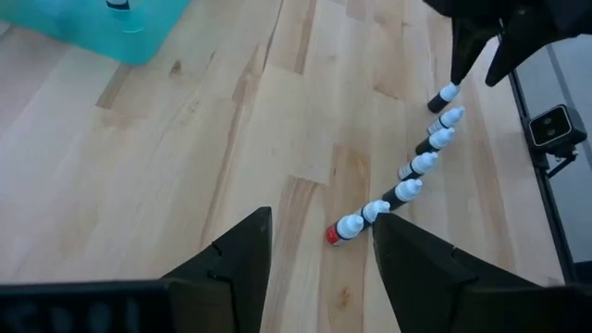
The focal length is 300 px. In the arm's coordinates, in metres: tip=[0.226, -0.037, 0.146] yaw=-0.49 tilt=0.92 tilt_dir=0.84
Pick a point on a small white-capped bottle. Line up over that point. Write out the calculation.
Small white-capped bottle: pixel (344, 230)
Spot straight below the gripper: (256, 286)
Offset right in the image ≈ 0.062 m
Offset up in the image ≈ 0.040 m
Image right, in the arm's axes = (cos(yaw), sin(yaw)) = (cos(-0.49), sin(-0.49)) = (0.882, -0.471)
Image up, in the arm's axes = (-sin(yaw), cos(yaw)) = (0.471, 0.882)
Move = offset right * image right + offset up * image up = 0.062 * (0.882, -0.471) + 0.040 * (0.471, 0.882) = (0.074, 0.006) m
New position = tip + move = (0.226, -0.037) + (0.074, 0.006) = (0.300, -0.031) m
Length of the move = sqrt(0.074^2 + 0.006^2) = 0.074 m
Lined up already (within 0.02 m)? 0.074 >= 0.02, so no
